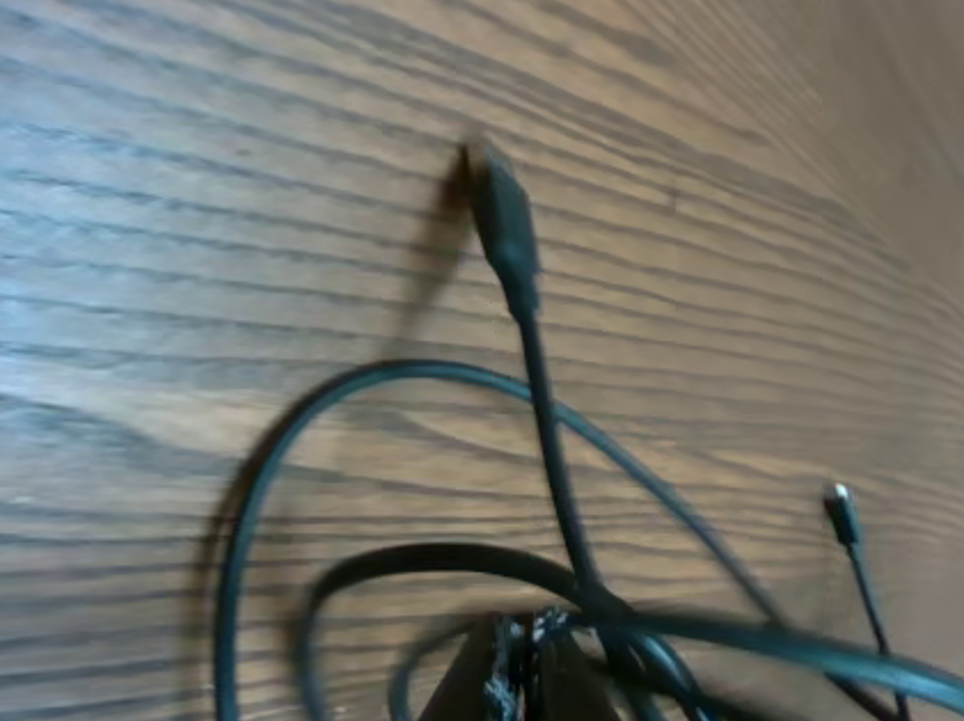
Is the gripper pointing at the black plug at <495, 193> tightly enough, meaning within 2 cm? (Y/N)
N
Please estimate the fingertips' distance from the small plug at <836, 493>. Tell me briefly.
My estimate: 31.0 cm.
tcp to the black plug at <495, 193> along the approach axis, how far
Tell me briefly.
It's 10.0 cm.
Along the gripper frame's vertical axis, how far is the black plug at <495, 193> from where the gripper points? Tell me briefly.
Shift 3.8 cm up.
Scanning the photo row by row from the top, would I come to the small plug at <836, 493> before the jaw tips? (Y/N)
Y.
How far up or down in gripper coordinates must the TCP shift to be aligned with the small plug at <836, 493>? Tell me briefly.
It's 13.5 cm down in the gripper's frame.
